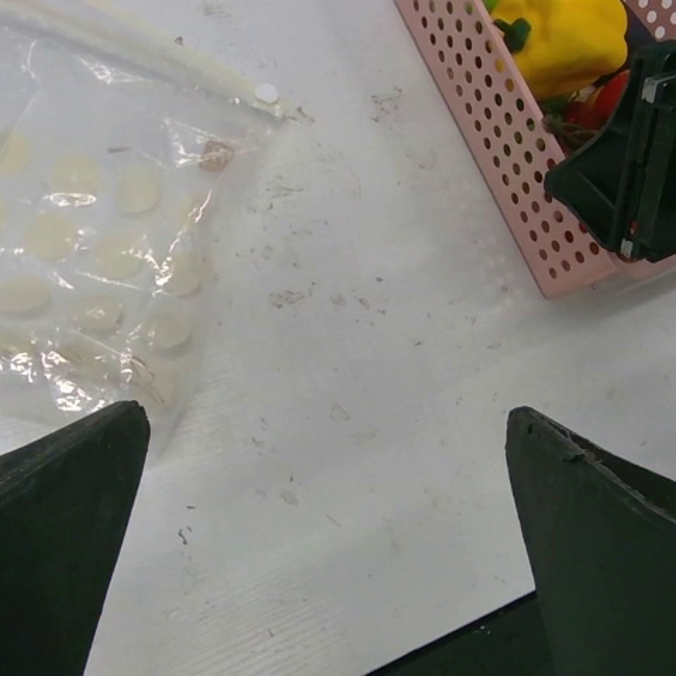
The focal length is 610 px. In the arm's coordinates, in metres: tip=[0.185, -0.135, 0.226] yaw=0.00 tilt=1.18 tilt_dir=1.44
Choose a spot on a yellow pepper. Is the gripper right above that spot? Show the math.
Yellow pepper: at (562, 34)
Going straight down, the gripper lands at: (227, 472)
Offset right in the picture ≈ 0.173 m
Offset up in the picture ≈ 0.259 m
Picture right, in the arm's axes = (cos(yaw), sin(yaw)) = (cos(0.00), sin(0.00)) = (1.000, 0.000)
Picture up, in the arm's axes = (-sin(yaw), cos(yaw)) = (0.000, 1.000)
Move = offset right × picture right + offset up × picture up = 0.173 × (1.000, 0.000) + 0.259 × (0.000, 1.000) = (0.173, 0.259) m
Goal = tip + move = (0.185, -0.135) + (0.173, 0.259) = (0.358, 0.124) m
Distance to move = √(0.173² + 0.259²) = 0.311 m
Lined up (within 0.02 m)? 0.311 ≥ 0.02, so no
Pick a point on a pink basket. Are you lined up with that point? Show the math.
Pink basket: at (513, 144)
Going straight down, the gripper lands at: (227, 472)
Offset right in the picture ≈ 0.168 m
Offset up in the picture ≈ 0.215 m
Picture right, in the arm's axes = (cos(yaw), sin(yaw)) = (cos(0.00), sin(0.00)) = (1.000, 0.000)
Picture up, in the arm's axes = (-sin(yaw), cos(yaw)) = (0.000, 1.000)
Move = offset right × picture right + offset up × picture up = 0.168 × (1.000, 0.000) + 0.215 × (0.000, 1.000) = (0.168, 0.215) m
Goal = tip + move = (0.185, -0.135) + (0.168, 0.215) = (0.353, 0.080) m
Distance to move = √(0.168² + 0.215²) = 0.273 m
Lined up (within 0.02 m)? 0.273 ≥ 0.02, so no
